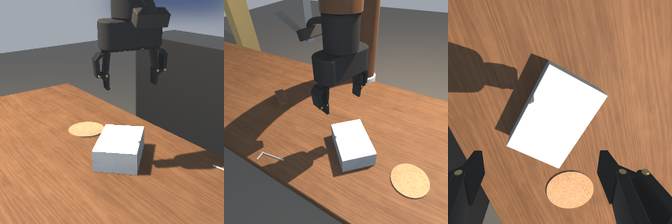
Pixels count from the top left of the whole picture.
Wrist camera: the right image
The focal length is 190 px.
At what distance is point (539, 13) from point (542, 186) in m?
0.304

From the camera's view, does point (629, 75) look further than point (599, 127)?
No

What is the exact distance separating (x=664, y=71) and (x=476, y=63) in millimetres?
288

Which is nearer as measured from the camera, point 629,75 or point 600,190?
point 629,75

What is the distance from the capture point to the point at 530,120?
0.268m

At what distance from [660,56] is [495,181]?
355 mm

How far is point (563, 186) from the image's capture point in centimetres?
37.1

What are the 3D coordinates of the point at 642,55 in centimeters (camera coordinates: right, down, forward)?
(12.4, -8.5, 29.5)

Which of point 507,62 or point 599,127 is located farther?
point 599,127

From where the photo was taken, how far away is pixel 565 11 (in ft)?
0.866

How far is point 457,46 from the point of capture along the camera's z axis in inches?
10.52

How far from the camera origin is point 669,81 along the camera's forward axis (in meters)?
0.315

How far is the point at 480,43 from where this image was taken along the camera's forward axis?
0.268 metres

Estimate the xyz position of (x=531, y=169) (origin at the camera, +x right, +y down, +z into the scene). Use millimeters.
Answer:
(-53, 108, 356)

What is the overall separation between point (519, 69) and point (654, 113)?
9.21 inches

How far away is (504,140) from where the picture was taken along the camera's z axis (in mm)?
329

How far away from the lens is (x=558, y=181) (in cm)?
36.6

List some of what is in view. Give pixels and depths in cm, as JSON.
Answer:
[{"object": "coaster", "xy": [569, 189], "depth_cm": 37.5}, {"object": "box", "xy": [555, 115], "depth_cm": 26.8}]
